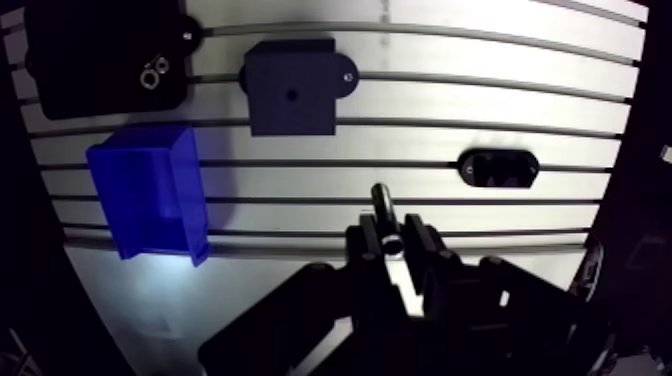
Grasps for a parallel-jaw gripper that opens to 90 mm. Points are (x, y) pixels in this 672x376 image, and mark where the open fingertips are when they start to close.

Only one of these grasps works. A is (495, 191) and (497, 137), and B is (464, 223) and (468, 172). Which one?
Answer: A

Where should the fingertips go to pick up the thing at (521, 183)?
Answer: [[495, 138], [504, 190]]

